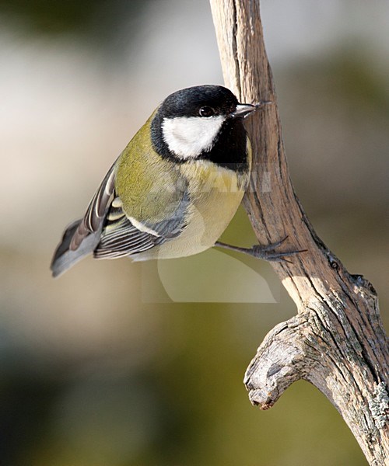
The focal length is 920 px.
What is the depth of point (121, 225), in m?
0.41
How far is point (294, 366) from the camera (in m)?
0.40
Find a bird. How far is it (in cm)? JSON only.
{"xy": [172, 185], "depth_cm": 39.8}
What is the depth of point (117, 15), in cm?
56.6
